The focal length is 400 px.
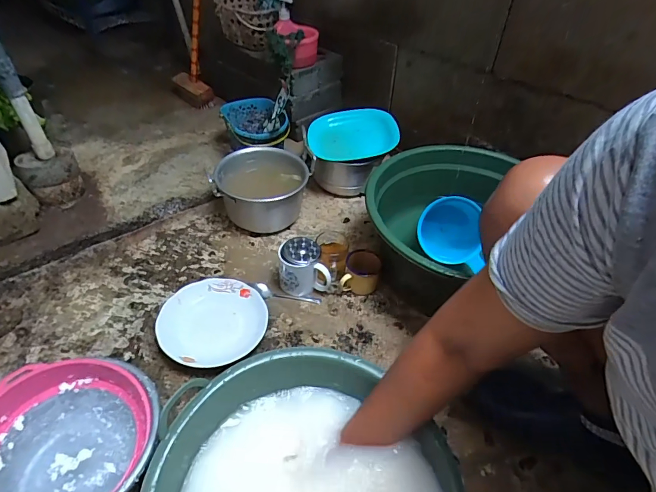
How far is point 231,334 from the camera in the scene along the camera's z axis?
73.1cm

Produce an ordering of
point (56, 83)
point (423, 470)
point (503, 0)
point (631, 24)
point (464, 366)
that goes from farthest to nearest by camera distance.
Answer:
point (56, 83) → point (503, 0) → point (631, 24) → point (423, 470) → point (464, 366)

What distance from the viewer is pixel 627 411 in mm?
296

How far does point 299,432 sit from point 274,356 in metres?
0.113

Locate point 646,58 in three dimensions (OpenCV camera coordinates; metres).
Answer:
(0.541, -0.319, 0.682)

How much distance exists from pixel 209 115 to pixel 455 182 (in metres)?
0.831

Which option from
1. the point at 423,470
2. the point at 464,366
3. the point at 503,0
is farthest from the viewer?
the point at 503,0

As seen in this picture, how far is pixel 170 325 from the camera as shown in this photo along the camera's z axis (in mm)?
714

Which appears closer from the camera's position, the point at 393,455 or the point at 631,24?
the point at 393,455

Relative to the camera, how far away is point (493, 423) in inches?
25.22

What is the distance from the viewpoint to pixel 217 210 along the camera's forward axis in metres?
0.990

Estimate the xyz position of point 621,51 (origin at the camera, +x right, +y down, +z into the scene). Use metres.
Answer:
(0.502, -0.332, 0.686)

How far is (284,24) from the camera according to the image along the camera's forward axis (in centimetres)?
112.4

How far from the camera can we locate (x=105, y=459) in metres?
0.532

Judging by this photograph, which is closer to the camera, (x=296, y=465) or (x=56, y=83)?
(x=296, y=465)

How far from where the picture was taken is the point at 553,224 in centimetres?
26.9

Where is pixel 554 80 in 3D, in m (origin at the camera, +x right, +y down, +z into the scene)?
(0.451, -0.330, 0.798)

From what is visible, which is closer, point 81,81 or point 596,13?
point 596,13

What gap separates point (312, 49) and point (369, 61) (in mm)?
165

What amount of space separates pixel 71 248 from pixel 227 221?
336mm

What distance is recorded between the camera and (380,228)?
74.6cm

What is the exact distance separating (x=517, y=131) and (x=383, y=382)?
679 millimetres

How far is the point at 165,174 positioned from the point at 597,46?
0.985 m
